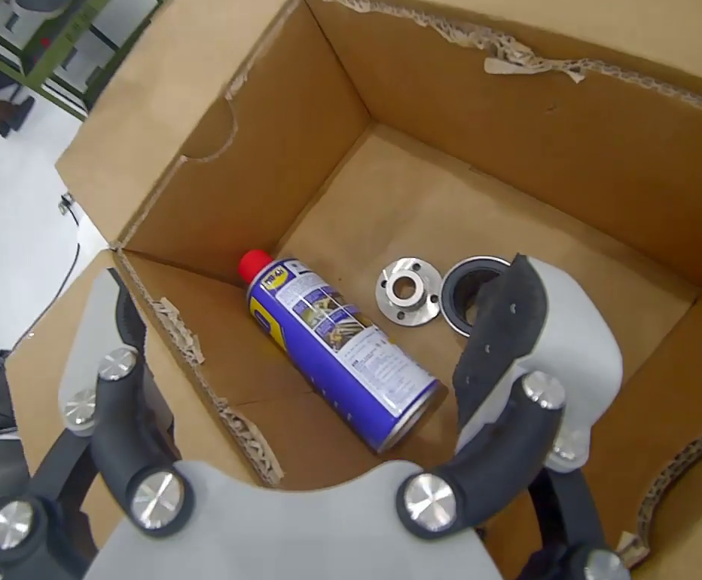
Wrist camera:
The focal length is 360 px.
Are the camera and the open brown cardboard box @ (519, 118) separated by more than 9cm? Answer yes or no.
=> yes
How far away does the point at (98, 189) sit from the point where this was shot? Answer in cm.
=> approximately 25.0cm
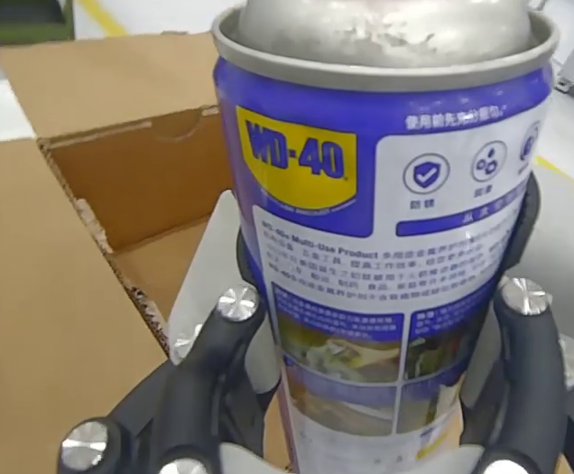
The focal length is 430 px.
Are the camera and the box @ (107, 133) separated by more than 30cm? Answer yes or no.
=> yes
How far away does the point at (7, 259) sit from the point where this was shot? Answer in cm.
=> approximately 27.0cm
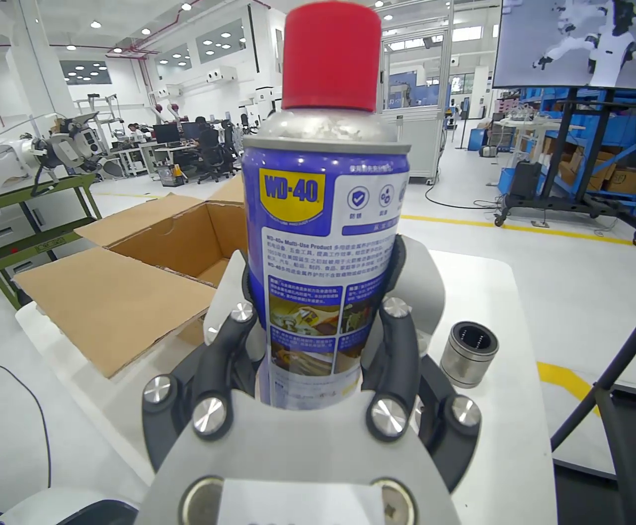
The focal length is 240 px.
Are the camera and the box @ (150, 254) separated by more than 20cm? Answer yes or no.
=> yes
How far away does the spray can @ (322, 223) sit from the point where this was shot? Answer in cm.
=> approximately 7.3cm
